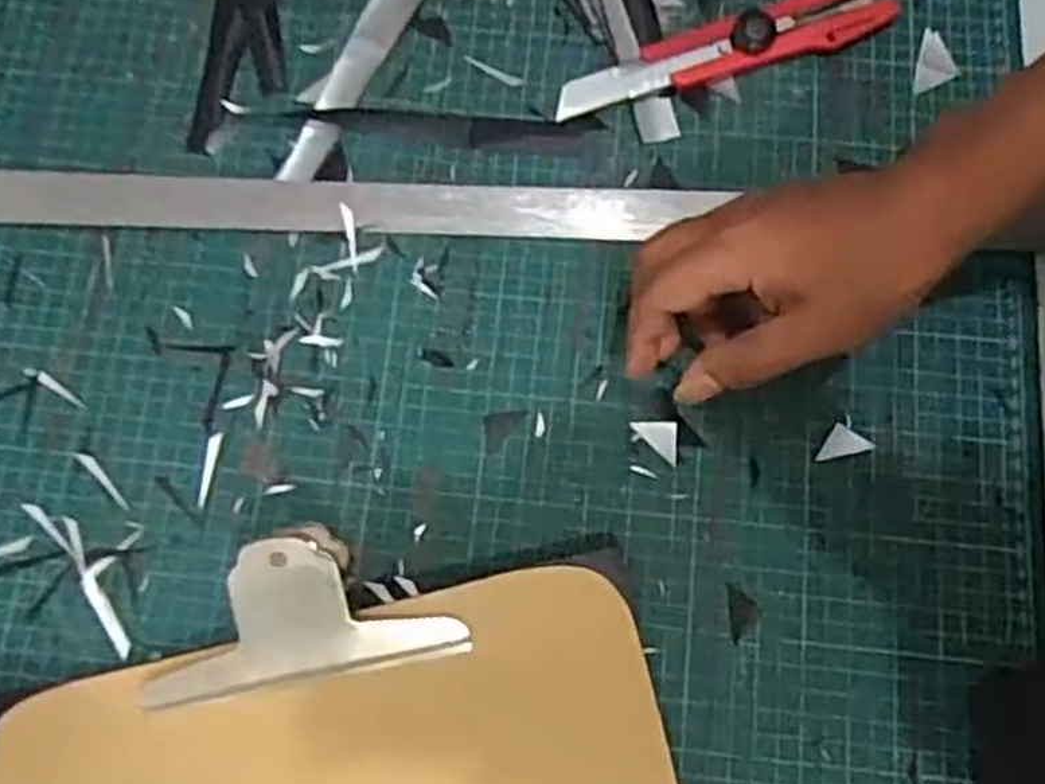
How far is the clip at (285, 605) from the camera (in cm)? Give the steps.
Edges: (139, 696), (470, 634)
Actual span ≈ 14.5 cm
Apparent span = sqrt((470 - 139)^2 + (696 - 634)^2) = 337 px
Focal length ≈ 960 px
Depth = focal length * actual span / apparent span = 960 * 14.5 / 337 = 41.3 cm
